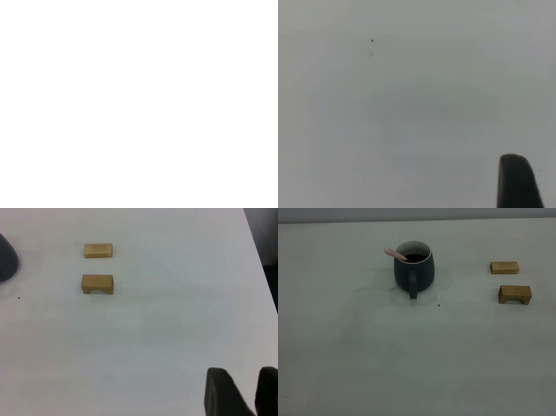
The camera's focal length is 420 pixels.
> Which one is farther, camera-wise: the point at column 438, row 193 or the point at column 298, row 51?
The point at column 298, row 51.
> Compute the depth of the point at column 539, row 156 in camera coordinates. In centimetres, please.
48.9 cm.
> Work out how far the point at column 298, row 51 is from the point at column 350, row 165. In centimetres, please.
17.3 cm.
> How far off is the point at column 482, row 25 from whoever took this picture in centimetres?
56.2 cm.
